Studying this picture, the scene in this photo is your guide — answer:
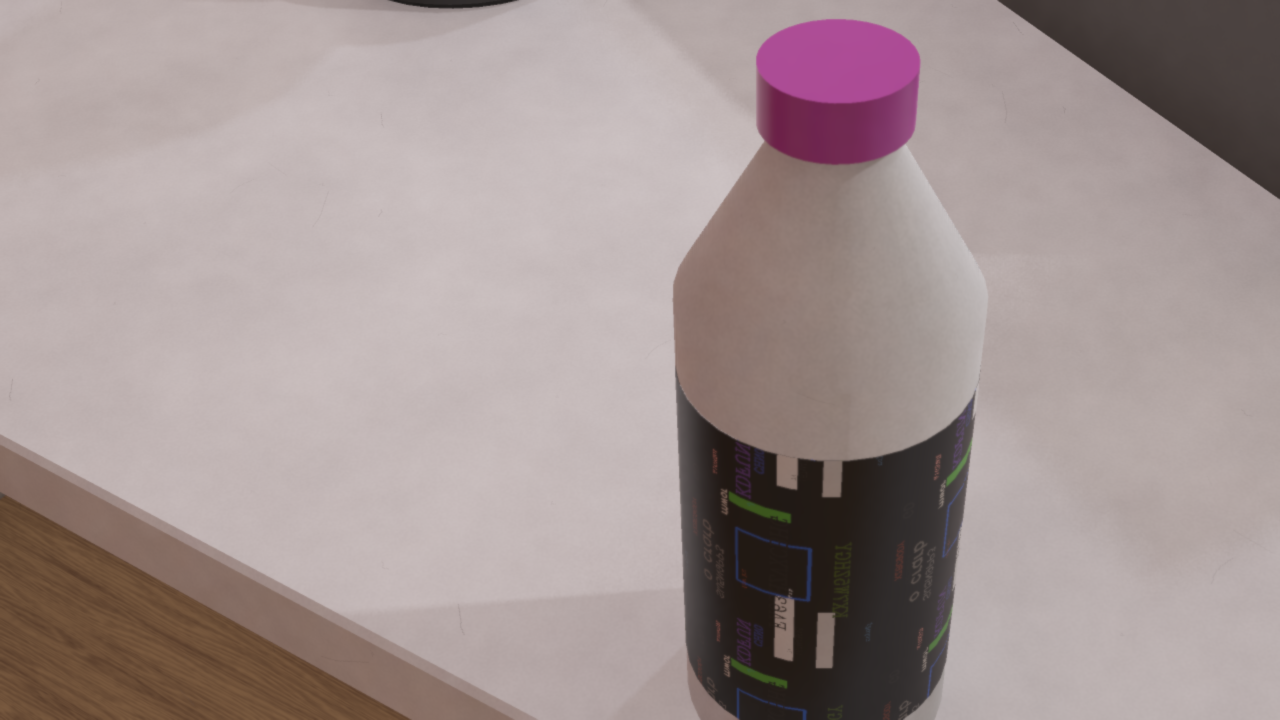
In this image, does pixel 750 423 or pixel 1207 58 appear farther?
pixel 1207 58

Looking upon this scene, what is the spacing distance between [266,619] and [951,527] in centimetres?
20.4

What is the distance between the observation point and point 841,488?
13.10 inches

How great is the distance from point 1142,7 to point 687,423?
331 mm

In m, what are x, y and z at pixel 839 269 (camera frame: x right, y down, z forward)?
(0.037, -0.017, 0.311)

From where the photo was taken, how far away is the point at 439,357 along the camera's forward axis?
1.708 feet

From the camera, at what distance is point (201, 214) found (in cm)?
58.5

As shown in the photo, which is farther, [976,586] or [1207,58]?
[1207,58]

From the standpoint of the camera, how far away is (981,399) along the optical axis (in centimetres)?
49.5

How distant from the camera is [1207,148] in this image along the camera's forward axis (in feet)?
1.93

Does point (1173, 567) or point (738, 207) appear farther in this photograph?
point (1173, 567)

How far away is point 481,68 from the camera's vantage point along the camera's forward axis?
653 mm

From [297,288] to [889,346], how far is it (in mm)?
285

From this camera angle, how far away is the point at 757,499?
0.34 meters

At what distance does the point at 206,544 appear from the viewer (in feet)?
1.52

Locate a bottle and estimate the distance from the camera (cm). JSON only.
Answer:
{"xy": [825, 399], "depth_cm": 31.8}

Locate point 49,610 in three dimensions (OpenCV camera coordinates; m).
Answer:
(-0.573, 0.243, 1.621)

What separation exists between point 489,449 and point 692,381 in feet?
0.53
